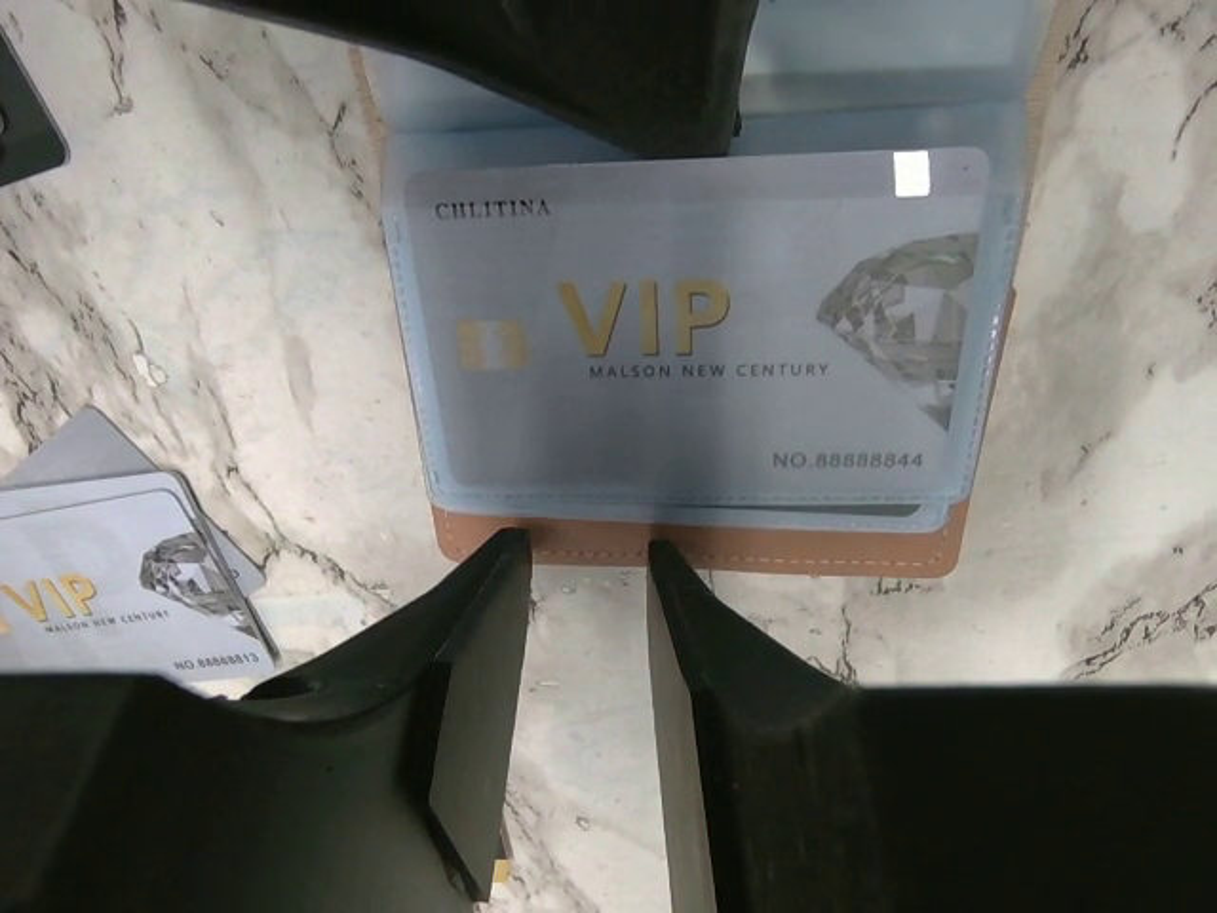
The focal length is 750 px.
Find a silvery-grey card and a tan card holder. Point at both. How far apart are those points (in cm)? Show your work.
Silvery-grey card: at (715, 331), depth ~ 11.7 cm
Tan card holder: at (601, 543), depth ~ 15.0 cm
Gap across the image ~ 4.1 cm
Depth gap = 15.0 - 11.7 = 3.3 cm
Straight-line distance = sqrt(gap across the image**2 + depth gap**2) = sqrt(4.1**2 + 3.3**2) = 5.3 cm
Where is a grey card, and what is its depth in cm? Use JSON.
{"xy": [86, 447], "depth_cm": 16.2}
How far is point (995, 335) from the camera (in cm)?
11.3
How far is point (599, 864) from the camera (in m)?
0.210
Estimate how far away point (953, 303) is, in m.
0.110
